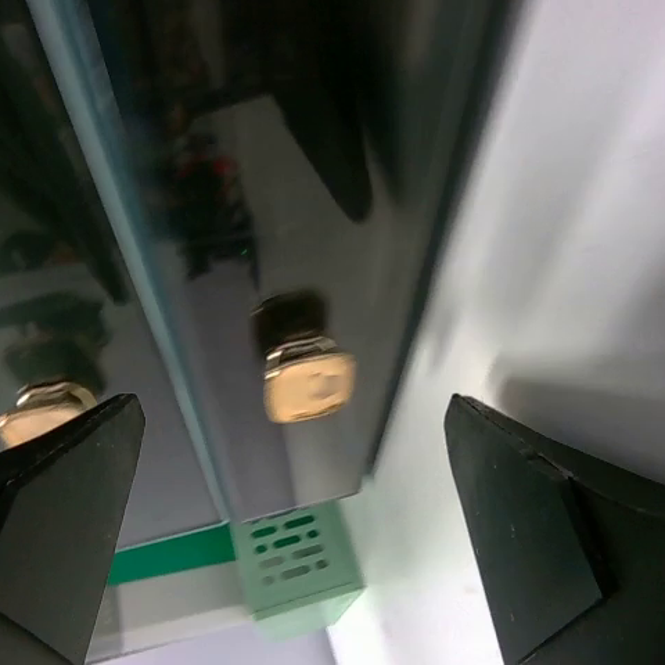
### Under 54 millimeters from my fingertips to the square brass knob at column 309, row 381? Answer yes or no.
yes

